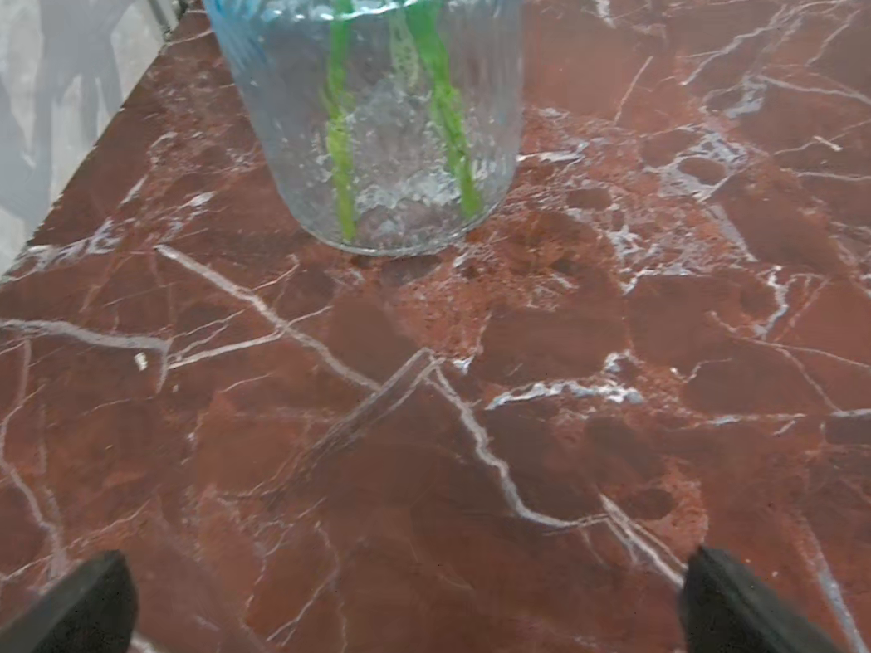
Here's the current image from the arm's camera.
Can you confirm the vase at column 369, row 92 lies to the right of the end effector? no
How far up or down in the gripper frame must the TCP shift to be aligned with the vase? [m] Digits only. Positive means down. -0.050
How far must you still advance to be level with the vase? [m] Digits only. 0.134
